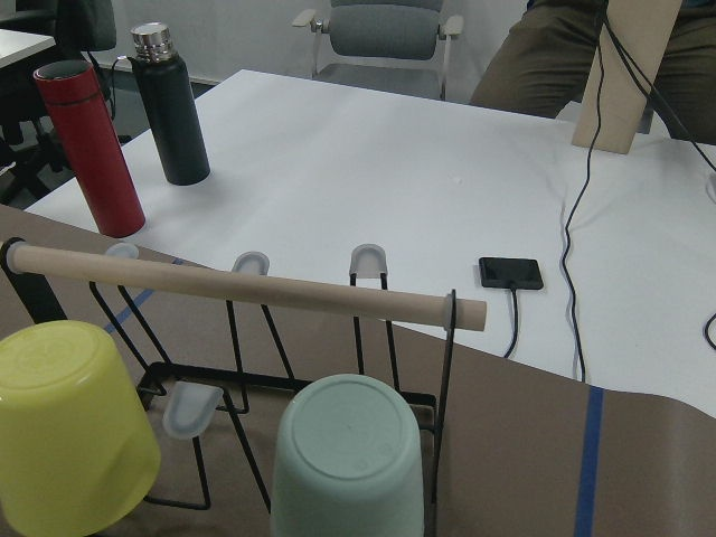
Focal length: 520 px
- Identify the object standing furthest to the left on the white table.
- It is a red cylindrical bottle.
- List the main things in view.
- Cups, wire rack, wooden rod, bottles, cables, table, chairs, a seated person
- Depth reading at the red bottle located at (88, 147)?
- 62.7 cm
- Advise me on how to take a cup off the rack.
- Grip the cup gently around its sides and lift it straight up until it clears the prong.
- Where along the depth axis is the black bottle located at (171, 106), counting from the camera?
- 74.0 cm
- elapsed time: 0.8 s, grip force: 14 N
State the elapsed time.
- 0.8 s
- What's the spatial distance between the yellow cup located at (71, 437) and the red bottle located at (88, 147)?
- 50.0 cm
